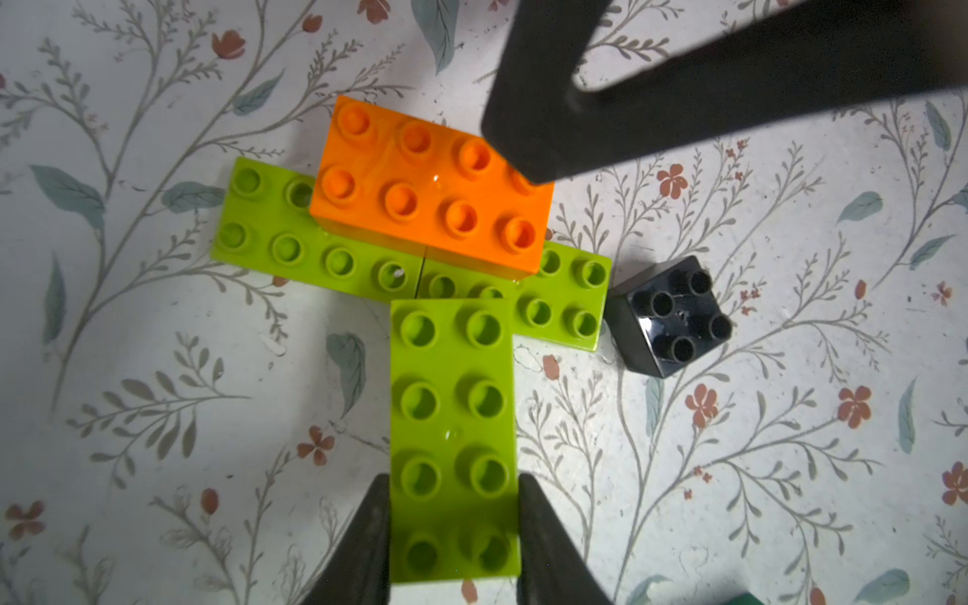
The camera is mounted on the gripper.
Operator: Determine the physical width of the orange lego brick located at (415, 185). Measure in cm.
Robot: 3.2 centimetres
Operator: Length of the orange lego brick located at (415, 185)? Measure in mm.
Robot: 64 millimetres
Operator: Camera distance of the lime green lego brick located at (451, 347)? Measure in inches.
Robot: 3.4 inches
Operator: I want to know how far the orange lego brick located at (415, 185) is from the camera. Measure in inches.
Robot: 3.6 inches
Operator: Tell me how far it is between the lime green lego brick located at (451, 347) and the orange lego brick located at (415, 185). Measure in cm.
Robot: 4.2 centimetres
